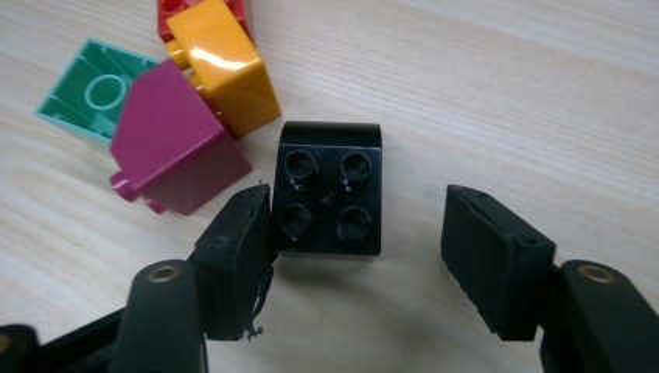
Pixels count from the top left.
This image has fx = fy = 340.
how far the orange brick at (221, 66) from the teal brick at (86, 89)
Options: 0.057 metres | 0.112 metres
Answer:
0.057 metres
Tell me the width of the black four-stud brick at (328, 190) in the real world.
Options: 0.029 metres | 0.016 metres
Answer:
0.029 metres
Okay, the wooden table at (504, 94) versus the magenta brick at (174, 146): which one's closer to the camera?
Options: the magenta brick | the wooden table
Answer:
the magenta brick
